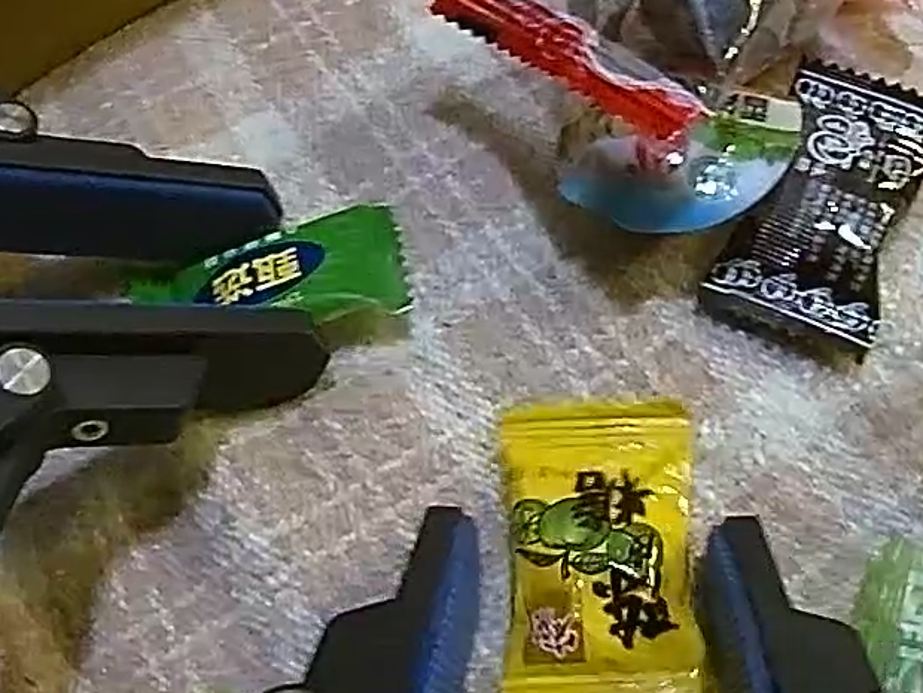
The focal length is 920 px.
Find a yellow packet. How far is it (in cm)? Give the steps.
Location: (603, 634)
Edge pixels: (512, 560), (687, 560)
Size in the image = 687 - 512 = 175 px
Real size ≈ 2.3 cm
Distance from the camera = focal length × real size / size in the image = 920 × 2.3 / 175 = 12.1 cm
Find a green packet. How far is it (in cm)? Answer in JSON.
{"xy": [338, 264], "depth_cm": 14.0}
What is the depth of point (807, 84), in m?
0.154
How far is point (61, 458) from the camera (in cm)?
13.3
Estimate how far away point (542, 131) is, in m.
0.162
